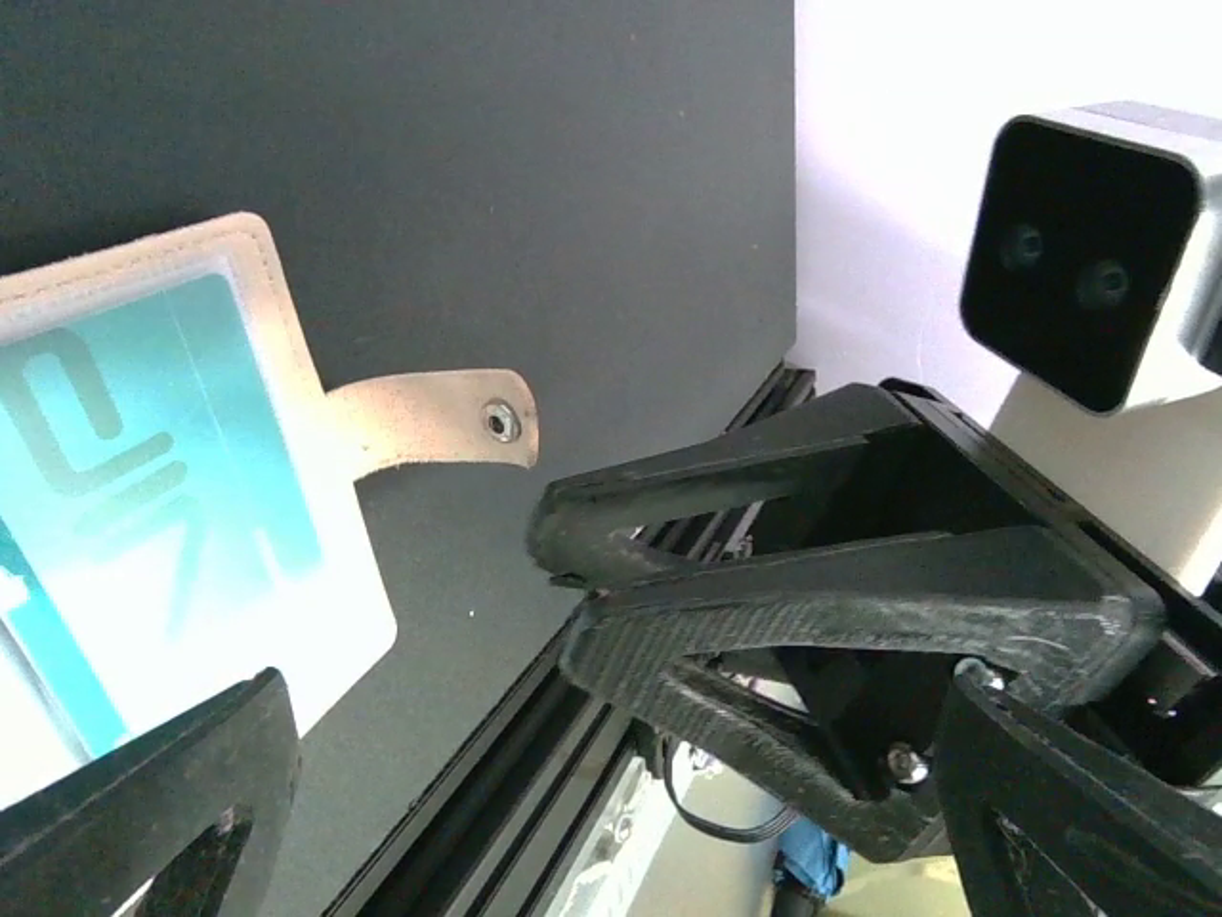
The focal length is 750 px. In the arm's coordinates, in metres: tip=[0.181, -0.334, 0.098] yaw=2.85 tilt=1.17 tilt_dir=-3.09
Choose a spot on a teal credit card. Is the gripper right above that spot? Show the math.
Teal credit card: pixel (155, 511)
Where the gripper would land: (181, 626)
Error right in the picture ≈ -0.003 m
Error up in the picture ≈ 0.022 m
Picture right, in the arm's axes = (cos(yaw), sin(yaw)) = (cos(2.85), sin(2.85)) = (-0.958, 0.287)
Picture up, in the arm's axes = (-sin(yaw), cos(yaw)) = (-0.287, -0.958)
Move = error right * picture right + error up * picture up = -0.003 * (-0.958, 0.287) + 0.022 * (-0.287, -0.958) = (-0.003, -0.022) m
New position = tip + move = (0.181, -0.334) + (-0.003, -0.022) = (0.178, -0.356) m
Distance to move = sqrt((-0.003)^2 + (-0.022)^2) = 0.022 m
Lined up (within 0.02 m)? 0.022 >= 0.02, so no
